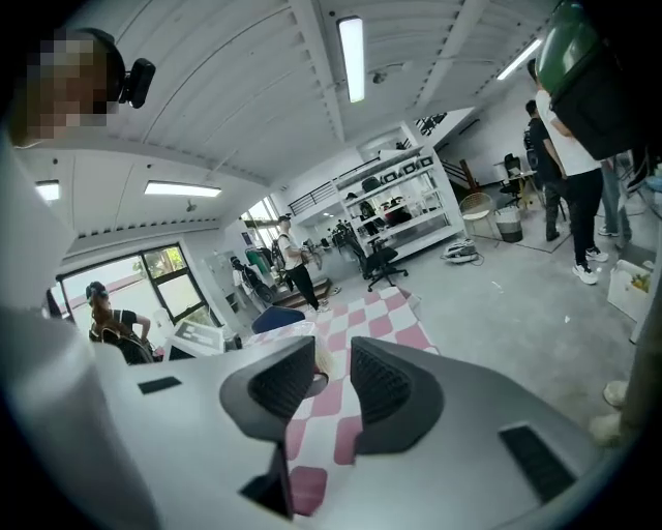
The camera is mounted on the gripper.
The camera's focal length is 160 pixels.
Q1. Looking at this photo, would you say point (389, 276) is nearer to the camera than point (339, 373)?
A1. No

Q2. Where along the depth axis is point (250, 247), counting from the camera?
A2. 15.5 feet

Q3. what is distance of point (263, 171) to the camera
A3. 9.3 feet

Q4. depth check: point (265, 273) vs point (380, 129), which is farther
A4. Point (265, 273)

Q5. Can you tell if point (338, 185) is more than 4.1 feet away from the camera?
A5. Yes

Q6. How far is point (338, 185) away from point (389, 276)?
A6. 6.1 feet

